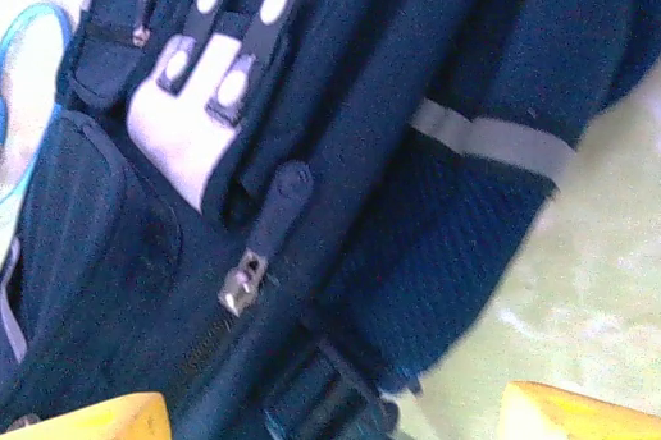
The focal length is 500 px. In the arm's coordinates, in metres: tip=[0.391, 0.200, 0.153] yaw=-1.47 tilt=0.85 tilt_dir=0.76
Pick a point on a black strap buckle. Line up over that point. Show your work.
Black strap buckle: pixel (329, 422)
Spot straight below the gripper: (528, 355)
Offset right in the picture ≈ -0.036 m
Offset up in the picture ≈ -0.013 m
Picture right, in the arm's axes = (cos(yaw), sin(yaw)) = (cos(-1.47), sin(-1.47)) = (0.101, -0.995)
Picture up, in the arm's axes = (-sin(yaw), cos(yaw)) = (0.995, 0.101)
Move = offset right × picture right + offset up × picture up = -0.036 × (0.101, -0.995) + (-0.013) × (0.995, 0.101) = (-0.017, 0.035) m
New position = tip + move = (0.391, 0.200) + (-0.017, 0.035) = (0.374, 0.235) m
Length of the move = √((-0.017)² + 0.035²) = 0.039 m
Lined up before the move (within 0.02 m)? 0.039 ≥ 0.02, so no
